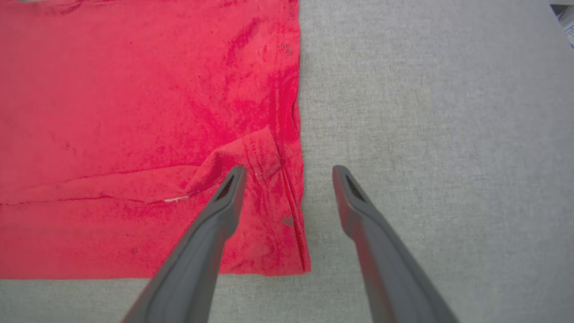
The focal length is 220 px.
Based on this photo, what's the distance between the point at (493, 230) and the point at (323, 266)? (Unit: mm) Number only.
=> 124
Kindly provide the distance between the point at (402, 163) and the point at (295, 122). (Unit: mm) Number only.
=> 84
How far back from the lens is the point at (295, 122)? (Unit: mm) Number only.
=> 165
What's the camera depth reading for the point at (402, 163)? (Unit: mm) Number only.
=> 159
